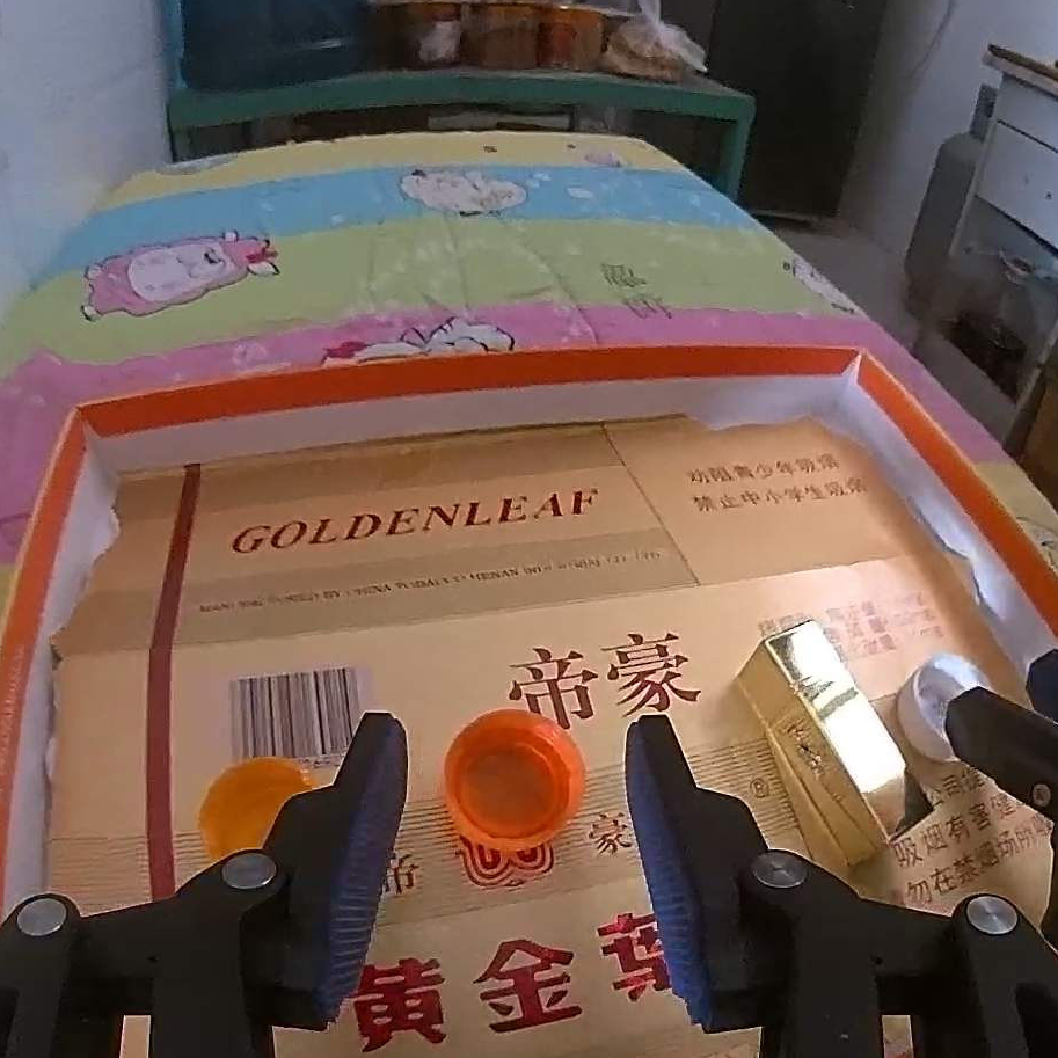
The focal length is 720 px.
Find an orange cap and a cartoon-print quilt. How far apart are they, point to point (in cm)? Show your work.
Orange cap: pixel (515, 781), depth ≈ 15.2 cm
Cartoon-print quilt: pixel (420, 265), depth ≈ 35.4 cm
Offset across the image ≈ 20.6 cm
Depth offset = 35.4 − 15.2 = 20.2 cm
Distance = √(offset across the image² + depth offset²) = √(20.6² + 20.2²) = 28.9 cm
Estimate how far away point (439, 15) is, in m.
0.756
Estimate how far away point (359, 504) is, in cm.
22.0
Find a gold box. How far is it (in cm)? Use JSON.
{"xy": [837, 741], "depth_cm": 15.3}
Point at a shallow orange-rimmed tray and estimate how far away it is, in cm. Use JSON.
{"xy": [466, 366], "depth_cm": 23.2}
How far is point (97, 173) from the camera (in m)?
0.474
